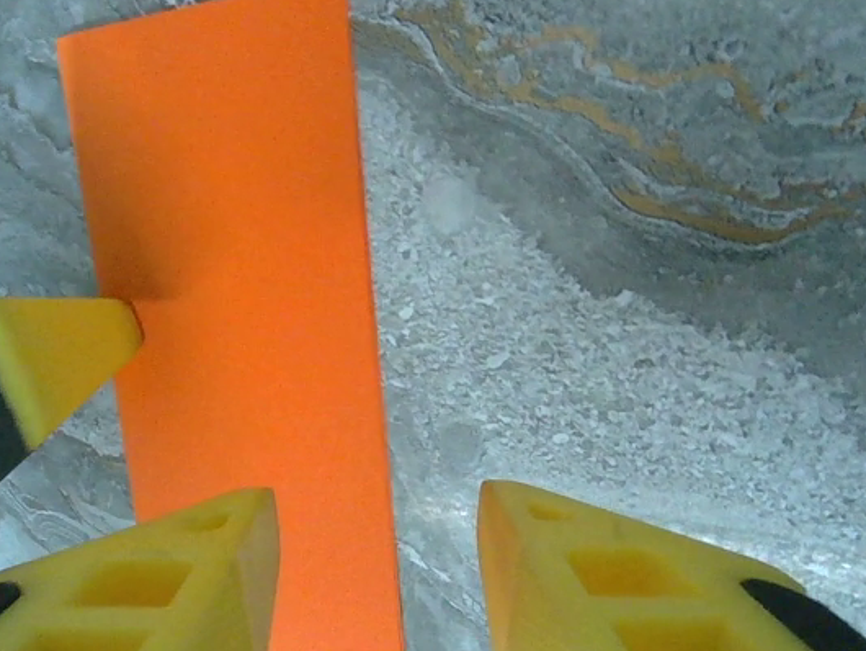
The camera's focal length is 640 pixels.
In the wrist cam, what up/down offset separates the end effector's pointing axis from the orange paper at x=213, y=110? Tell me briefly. Should be 4.1 cm up.
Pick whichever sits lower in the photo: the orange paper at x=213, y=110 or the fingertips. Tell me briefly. The fingertips are lower in the photo.
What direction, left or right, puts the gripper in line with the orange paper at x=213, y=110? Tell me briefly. Left, I think.
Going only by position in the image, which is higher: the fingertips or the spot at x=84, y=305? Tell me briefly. The spot at x=84, y=305 is higher in the image.
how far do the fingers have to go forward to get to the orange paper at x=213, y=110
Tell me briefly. 9.3 cm.
